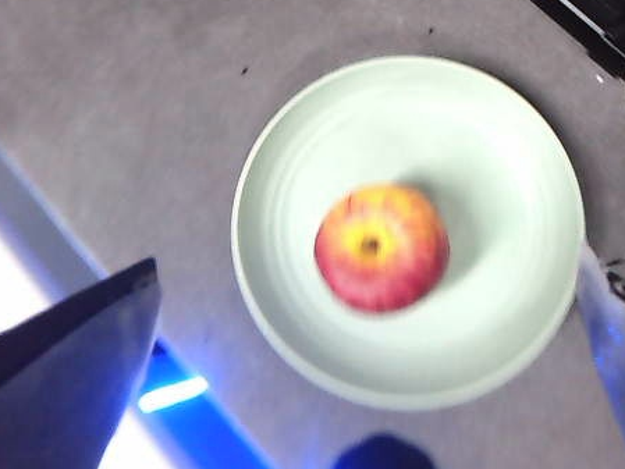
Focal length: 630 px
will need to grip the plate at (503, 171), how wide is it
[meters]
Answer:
Approximately 0.198 m.
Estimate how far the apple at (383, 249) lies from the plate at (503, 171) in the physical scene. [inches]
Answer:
The distance is about 3.9 in.
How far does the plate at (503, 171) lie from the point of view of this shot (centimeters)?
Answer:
It's about 37.0 cm away.
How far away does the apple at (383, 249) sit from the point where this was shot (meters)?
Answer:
I'd say 0.311 m.
